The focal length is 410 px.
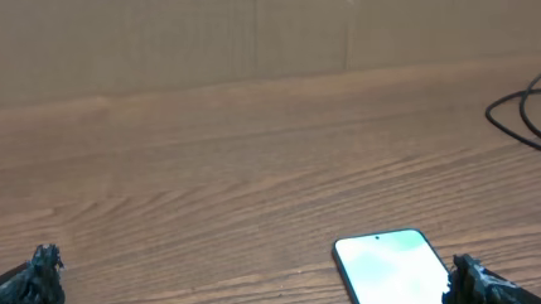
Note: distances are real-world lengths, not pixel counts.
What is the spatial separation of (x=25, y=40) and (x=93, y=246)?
0.346m

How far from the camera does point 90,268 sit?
31.9cm

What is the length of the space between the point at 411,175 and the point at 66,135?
400 mm

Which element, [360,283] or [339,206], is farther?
[339,206]

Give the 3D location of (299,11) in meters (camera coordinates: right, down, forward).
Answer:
(0.043, -0.208, 0.602)

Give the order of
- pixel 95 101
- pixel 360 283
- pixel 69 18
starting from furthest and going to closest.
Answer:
1. pixel 95 101
2. pixel 69 18
3. pixel 360 283

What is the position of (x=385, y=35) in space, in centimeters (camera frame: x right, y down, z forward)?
(18.4, -18.7, 65.6)

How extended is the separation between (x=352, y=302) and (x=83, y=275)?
201mm

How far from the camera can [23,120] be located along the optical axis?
0.527 m

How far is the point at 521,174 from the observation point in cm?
42.1

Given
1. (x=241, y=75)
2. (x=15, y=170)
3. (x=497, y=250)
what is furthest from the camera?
(x=241, y=75)

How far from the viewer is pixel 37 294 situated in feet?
0.280

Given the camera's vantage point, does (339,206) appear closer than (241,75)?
Yes

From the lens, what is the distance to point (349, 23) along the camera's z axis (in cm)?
63.1

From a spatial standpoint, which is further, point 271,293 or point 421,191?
point 421,191

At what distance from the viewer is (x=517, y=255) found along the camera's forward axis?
33.0cm

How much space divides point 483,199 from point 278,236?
19.7 centimetres

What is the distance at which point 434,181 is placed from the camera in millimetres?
411

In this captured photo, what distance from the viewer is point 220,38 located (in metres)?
0.592

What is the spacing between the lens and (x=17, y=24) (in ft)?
1.690

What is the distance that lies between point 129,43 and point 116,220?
29.7 centimetres

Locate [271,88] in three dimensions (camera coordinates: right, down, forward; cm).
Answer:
(0.1, -9.3, 60.4)

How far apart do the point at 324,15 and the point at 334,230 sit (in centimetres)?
37.9
